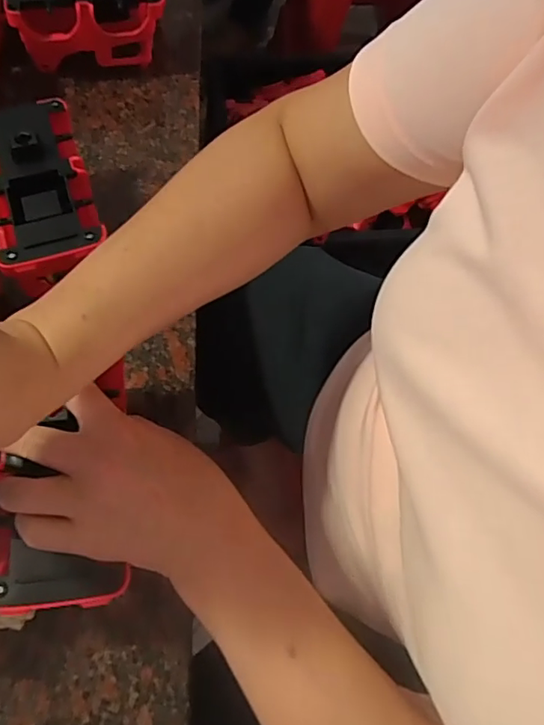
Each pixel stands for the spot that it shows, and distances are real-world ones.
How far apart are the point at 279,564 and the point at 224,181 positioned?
0.670 ft

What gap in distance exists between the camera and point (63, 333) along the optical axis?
22.2cm

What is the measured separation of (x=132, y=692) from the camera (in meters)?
0.359

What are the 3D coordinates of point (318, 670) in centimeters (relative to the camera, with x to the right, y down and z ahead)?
(1.7, 13.5, 27.3)

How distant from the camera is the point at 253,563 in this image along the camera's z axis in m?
0.292

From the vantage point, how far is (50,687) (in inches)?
13.77

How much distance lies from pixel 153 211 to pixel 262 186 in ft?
0.202

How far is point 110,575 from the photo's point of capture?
11.84 inches

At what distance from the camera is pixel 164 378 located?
0.425 metres

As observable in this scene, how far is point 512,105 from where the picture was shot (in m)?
0.200

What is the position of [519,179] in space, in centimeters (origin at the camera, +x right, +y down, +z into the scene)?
(8.8, -6.8, 20.5)

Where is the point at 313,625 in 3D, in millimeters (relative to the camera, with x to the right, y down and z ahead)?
(16, 123, 287)

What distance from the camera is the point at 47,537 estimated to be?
0.280 m

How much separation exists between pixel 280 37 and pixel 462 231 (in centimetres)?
155.6

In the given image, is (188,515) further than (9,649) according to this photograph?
No

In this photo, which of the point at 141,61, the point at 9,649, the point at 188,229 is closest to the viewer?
the point at 188,229

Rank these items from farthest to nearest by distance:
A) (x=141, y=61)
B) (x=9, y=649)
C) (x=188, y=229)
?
1. (x=141, y=61)
2. (x=9, y=649)
3. (x=188, y=229)

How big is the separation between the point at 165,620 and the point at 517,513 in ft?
0.836

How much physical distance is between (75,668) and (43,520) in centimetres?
13.1

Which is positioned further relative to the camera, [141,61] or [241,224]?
[141,61]

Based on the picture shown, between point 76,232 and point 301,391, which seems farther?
point 301,391

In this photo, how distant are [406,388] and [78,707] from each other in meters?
0.284

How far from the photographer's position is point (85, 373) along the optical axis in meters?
0.229
